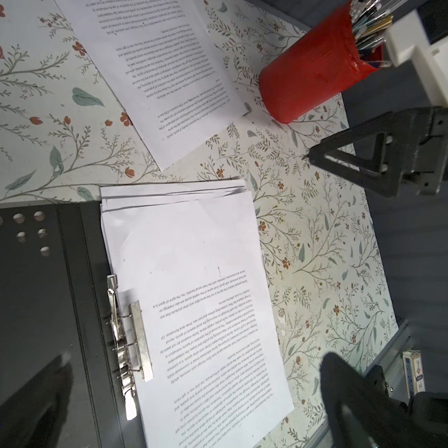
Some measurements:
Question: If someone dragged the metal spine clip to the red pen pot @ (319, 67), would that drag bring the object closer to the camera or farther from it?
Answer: Farther.

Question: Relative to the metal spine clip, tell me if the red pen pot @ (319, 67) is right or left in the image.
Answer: Right.

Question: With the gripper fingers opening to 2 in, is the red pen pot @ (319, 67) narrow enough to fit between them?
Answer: No.

